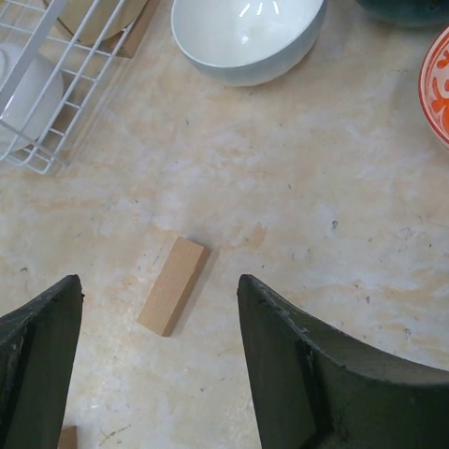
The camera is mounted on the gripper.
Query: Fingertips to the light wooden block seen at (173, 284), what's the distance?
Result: My estimate: 16.3 cm.
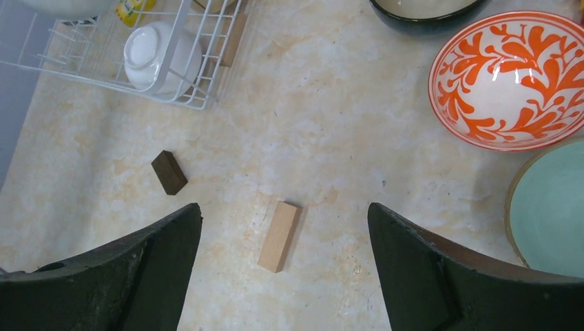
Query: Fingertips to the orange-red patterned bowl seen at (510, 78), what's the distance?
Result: My estimate: 25.2 cm.
